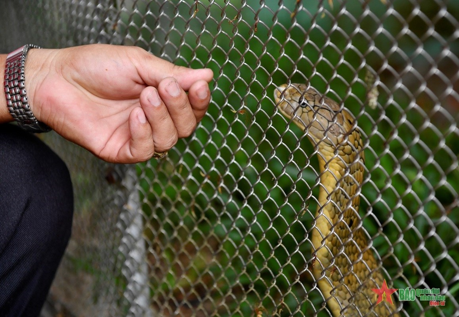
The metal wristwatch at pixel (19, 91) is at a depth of 50 cm.
